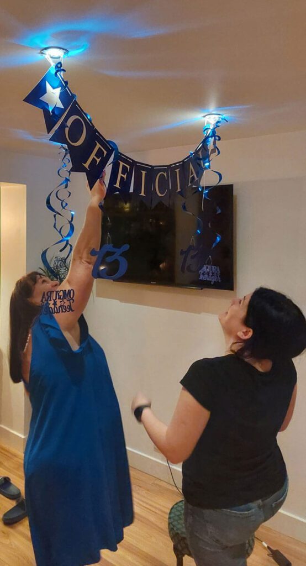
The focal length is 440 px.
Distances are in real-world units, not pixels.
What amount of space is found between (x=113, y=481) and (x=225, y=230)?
1.14 m

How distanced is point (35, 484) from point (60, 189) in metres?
0.99

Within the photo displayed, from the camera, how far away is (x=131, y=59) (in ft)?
4.00

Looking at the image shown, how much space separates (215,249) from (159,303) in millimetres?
383

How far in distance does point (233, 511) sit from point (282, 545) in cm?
112

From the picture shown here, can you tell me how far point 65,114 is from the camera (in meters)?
1.17

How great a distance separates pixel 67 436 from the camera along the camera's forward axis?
1.42m

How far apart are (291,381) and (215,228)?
2.60 feet

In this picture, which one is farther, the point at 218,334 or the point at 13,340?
the point at 218,334

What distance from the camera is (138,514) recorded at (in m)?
2.24

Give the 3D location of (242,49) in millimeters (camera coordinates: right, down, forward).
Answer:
(234, -608, 1158)

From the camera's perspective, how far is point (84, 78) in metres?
1.38

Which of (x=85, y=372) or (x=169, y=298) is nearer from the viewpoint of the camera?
(x=85, y=372)

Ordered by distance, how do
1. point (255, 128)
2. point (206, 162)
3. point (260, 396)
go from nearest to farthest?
1. point (260, 396)
2. point (206, 162)
3. point (255, 128)

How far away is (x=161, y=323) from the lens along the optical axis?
2156 mm

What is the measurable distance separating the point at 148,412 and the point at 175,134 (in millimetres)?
1177

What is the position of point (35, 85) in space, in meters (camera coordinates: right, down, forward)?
(-0.38, -0.64, 1.45)

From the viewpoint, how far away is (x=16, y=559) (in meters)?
2.04

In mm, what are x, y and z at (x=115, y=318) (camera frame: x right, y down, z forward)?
(-166, 154, 1956)

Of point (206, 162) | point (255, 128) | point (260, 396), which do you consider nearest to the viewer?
point (260, 396)

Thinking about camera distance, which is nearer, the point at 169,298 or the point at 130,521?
the point at 130,521

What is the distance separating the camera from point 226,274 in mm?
2084

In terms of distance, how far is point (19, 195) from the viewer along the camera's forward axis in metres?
1.77
